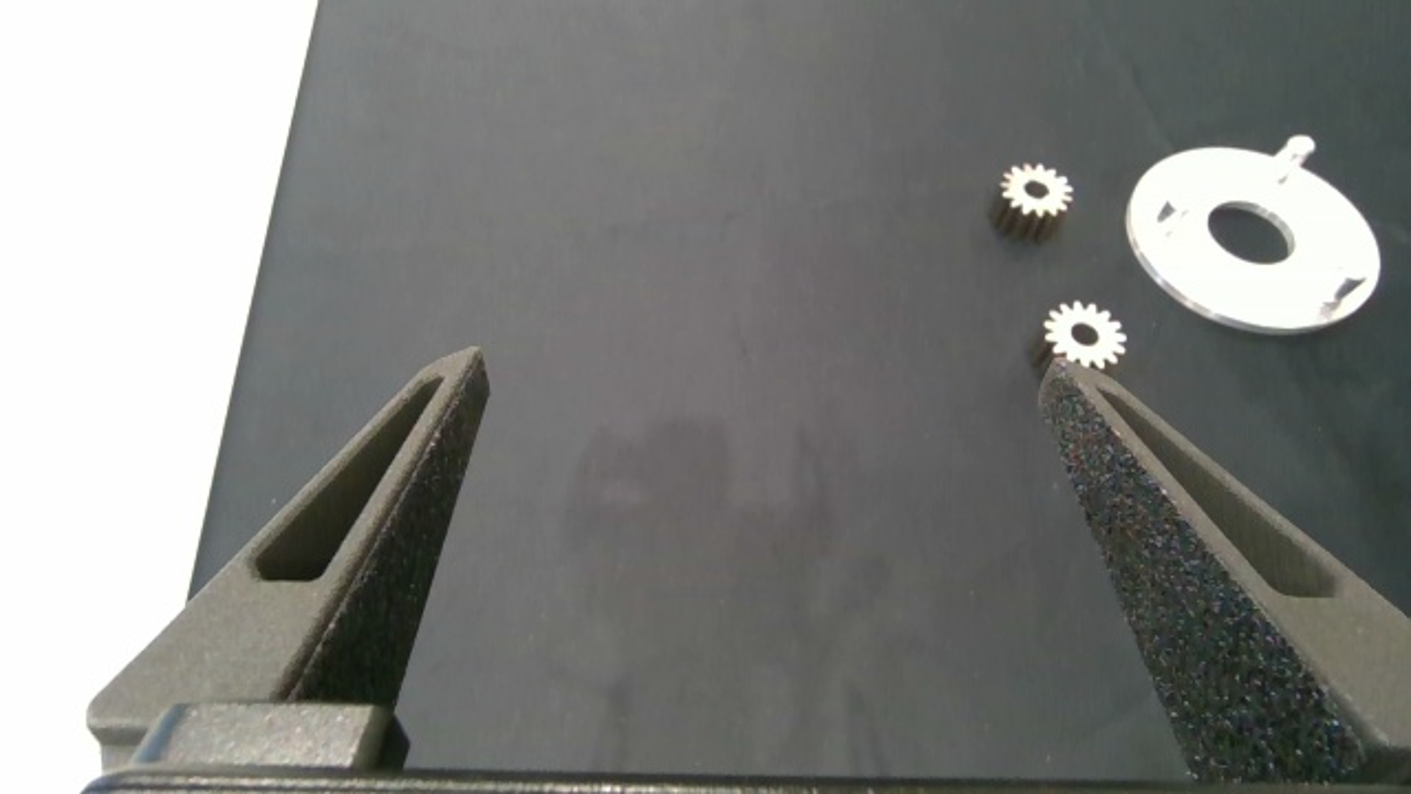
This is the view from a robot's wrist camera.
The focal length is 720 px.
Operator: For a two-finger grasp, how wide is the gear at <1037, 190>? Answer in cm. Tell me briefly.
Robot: Measured across, the gear at <1037, 190> comes to 3.8 cm.
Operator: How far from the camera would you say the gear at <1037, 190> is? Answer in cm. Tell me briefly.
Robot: In this image, the depth of the gear at <1037, 190> is roughly 43.2 cm.
